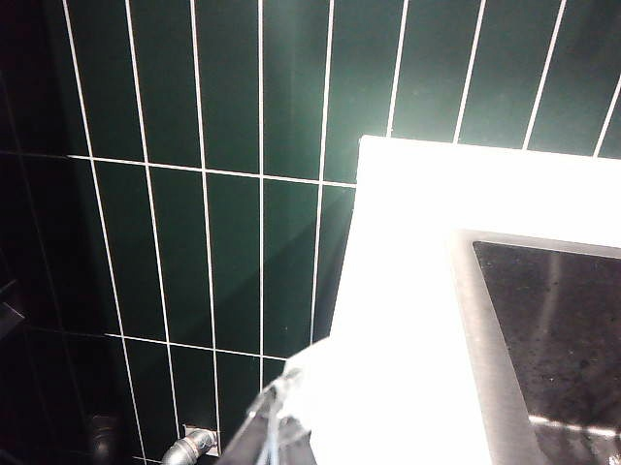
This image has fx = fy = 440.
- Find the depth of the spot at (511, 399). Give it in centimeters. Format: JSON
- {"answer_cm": 23.6}
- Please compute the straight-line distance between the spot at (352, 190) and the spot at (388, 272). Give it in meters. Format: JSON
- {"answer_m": 0.224}
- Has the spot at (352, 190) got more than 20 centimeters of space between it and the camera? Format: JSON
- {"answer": true}
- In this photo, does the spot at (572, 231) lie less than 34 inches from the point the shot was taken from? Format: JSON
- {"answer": true}
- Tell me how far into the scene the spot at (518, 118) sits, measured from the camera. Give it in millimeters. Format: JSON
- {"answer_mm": 491}
